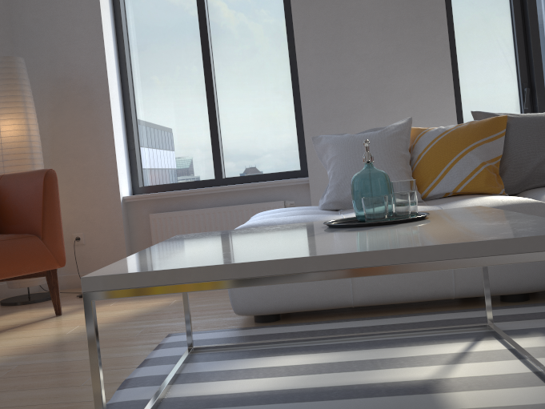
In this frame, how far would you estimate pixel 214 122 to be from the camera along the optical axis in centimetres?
514

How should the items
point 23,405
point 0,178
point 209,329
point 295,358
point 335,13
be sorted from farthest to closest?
point 335,13 → point 0,178 → point 209,329 → point 295,358 → point 23,405

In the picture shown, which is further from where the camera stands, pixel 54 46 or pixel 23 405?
pixel 54 46

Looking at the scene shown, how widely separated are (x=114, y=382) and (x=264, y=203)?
8.58 ft

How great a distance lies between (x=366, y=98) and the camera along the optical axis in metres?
4.73

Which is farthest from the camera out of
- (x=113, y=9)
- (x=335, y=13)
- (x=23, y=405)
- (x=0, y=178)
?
(x=113, y=9)

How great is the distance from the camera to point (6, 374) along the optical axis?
2.58 m

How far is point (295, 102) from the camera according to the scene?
5.10m

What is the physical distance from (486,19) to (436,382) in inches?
149

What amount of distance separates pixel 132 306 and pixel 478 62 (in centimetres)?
302

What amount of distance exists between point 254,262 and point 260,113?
3833 millimetres

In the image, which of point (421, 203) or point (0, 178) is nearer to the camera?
point (421, 203)

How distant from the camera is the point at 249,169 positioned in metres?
5.26

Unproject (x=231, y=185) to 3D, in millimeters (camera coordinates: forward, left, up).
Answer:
(4955, 287, 135)

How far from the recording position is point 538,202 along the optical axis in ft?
9.61

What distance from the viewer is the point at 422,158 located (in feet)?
11.8

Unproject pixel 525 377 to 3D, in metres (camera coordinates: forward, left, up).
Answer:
(1.96, -0.68, -0.46)

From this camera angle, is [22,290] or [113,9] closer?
[22,290]

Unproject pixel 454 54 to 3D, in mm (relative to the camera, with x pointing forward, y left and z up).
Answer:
(5098, -1291, 1072)

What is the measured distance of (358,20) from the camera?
15.5ft

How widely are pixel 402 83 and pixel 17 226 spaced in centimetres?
259

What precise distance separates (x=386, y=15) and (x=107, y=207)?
90.0 inches

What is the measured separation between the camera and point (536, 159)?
352 cm
